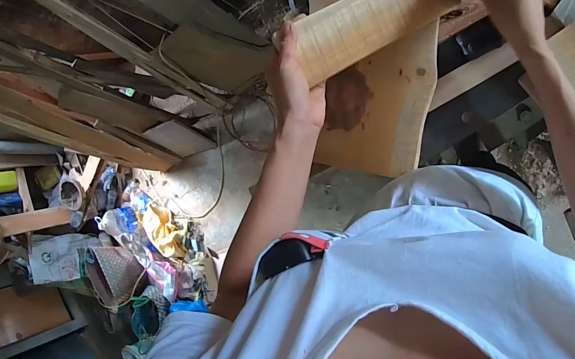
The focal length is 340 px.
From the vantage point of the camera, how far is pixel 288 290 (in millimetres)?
222

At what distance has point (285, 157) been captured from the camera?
0.37 metres

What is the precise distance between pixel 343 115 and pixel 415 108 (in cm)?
11.3

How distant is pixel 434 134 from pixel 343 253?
32.0 centimetres

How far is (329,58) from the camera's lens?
382 mm

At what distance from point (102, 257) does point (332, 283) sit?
2273mm

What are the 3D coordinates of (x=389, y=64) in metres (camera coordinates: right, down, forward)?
(0.147, -0.166, 0.459)

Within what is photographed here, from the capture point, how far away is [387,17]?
382mm

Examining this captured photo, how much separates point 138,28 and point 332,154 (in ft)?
4.64

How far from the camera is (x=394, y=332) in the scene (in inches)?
7.39

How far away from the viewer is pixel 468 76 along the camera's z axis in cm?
42.1

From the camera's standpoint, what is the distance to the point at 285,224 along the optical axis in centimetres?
38.3

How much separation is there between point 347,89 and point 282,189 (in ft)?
0.70

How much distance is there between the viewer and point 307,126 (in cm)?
37.3

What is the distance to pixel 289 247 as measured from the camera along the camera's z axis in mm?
247

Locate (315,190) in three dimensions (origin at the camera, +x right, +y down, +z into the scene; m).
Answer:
(0.122, 0.046, 1.472)

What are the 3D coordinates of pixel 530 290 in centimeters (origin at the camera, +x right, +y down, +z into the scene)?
(12.9, 6.9, 14.8)
